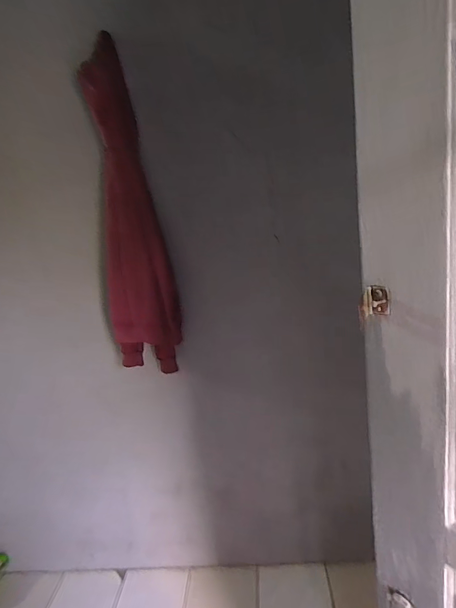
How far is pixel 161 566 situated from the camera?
1825 millimetres

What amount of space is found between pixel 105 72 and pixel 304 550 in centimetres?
206.6

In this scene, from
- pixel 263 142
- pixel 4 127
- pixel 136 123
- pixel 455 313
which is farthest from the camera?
pixel 263 142

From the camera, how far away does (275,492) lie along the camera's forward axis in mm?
1813

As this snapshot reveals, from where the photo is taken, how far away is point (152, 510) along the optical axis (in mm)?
1864

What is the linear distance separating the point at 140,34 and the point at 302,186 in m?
0.757

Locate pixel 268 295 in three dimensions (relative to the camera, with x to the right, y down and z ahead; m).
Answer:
(0.165, -0.037, 1.591)

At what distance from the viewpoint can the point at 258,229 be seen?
152.7 cm

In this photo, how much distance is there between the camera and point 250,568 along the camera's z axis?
5.990 ft

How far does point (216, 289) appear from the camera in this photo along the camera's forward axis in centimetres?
155.8

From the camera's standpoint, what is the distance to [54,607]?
67.97 inches

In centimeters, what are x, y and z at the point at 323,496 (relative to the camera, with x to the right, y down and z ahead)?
(42.4, 85.3, 171.3)

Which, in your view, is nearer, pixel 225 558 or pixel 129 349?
pixel 129 349

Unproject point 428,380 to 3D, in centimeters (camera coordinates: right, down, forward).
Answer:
(22.2, 8.4, 42.7)

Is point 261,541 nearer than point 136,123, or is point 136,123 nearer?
point 136,123

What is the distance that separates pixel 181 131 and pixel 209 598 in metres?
2.002

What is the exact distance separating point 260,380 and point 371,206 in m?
1.392

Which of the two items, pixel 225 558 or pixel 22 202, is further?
pixel 225 558

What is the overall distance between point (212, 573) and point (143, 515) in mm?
427

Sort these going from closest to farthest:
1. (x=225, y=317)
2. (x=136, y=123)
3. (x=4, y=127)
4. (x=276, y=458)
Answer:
(x=4, y=127), (x=136, y=123), (x=225, y=317), (x=276, y=458)

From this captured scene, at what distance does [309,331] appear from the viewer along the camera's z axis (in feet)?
5.353

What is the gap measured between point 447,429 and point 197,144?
126.0cm

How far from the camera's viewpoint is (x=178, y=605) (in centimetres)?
175.2
